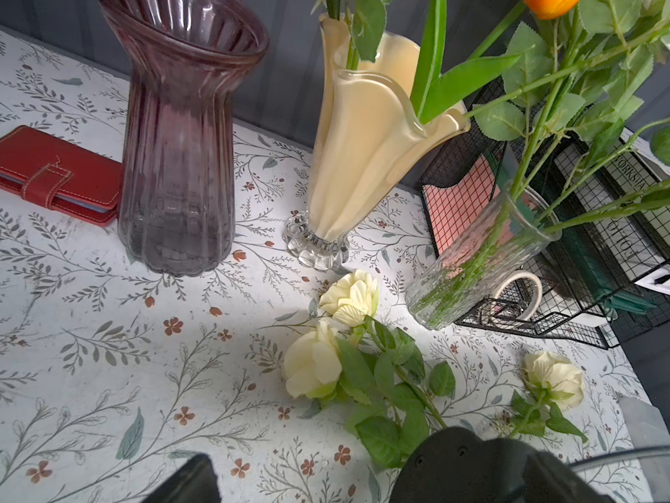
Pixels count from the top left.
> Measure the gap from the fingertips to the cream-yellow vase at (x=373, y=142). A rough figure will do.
approximately 24 cm
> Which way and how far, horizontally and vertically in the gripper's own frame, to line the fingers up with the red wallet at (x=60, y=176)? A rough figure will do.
left by 28 cm and up by 4 cm
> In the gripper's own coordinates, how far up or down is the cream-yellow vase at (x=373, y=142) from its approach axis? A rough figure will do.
up by 7 cm
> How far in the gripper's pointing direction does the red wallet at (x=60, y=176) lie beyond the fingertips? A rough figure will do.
approximately 25 cm
